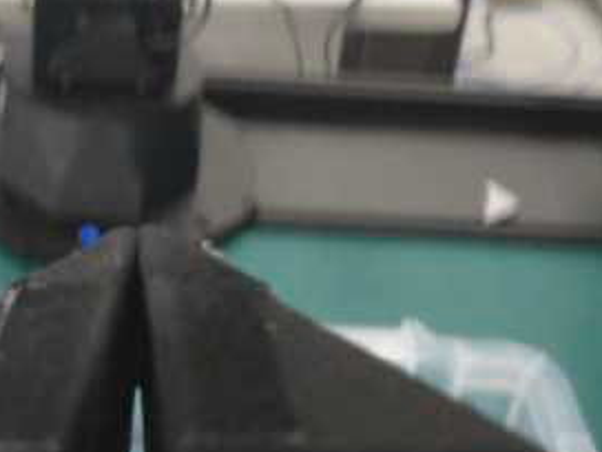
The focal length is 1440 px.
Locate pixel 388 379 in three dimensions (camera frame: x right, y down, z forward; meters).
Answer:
(0.007, 0.012, 0.113)

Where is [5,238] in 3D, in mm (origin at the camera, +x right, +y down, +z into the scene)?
(-177, 7, 852)

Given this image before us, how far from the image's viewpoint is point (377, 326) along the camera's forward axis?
85.1 centimetres

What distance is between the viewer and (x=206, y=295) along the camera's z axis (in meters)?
0.130

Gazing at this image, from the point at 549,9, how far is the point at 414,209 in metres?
2.364

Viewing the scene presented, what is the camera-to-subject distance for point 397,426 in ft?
0.337

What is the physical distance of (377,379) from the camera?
114 mm

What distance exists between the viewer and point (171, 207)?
89.6 centimetres

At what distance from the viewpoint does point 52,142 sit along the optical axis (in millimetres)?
847

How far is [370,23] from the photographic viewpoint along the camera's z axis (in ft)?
4.179

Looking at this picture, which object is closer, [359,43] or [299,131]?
[299,131]

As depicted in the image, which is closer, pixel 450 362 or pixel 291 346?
pixel 291 346

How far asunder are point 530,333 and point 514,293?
3.7 centimetres

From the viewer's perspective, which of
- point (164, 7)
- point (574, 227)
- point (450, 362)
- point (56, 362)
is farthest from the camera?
point (574, 227)

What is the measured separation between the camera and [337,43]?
4.191 feet

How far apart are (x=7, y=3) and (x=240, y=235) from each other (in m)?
0.386

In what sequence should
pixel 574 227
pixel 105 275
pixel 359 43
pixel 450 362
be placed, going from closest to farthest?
pixel 105 275 < pixel 450 362 < pixel 574 227 < pixel 359 43

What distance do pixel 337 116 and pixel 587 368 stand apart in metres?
0.284

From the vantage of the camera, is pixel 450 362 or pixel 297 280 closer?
pixel 450 362

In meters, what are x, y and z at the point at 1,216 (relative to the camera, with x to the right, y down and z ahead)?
(-0.183, -0.006, 0.868)

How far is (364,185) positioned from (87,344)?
2.801 ft

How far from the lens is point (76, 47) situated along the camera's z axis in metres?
0.835

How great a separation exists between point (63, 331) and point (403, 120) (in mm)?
927
